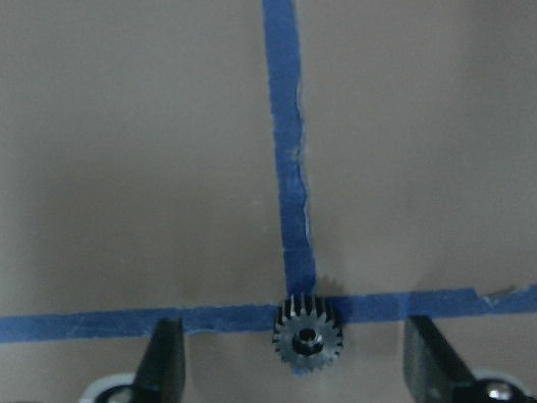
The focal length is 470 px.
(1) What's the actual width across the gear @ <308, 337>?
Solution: 2.1 centimetres.
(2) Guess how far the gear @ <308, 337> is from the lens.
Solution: 15.1 centimetres.
